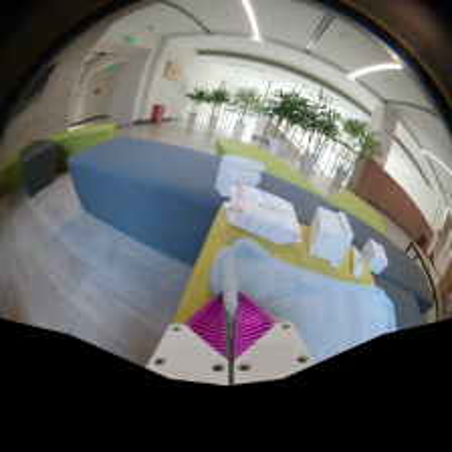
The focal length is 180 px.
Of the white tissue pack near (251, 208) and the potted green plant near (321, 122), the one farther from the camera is the potted green plant.
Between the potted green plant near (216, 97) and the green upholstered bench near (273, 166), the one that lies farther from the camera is the potted green plant.
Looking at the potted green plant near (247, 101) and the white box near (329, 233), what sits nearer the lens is the white box.
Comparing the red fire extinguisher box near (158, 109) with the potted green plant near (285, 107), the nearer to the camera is the potted green plant.
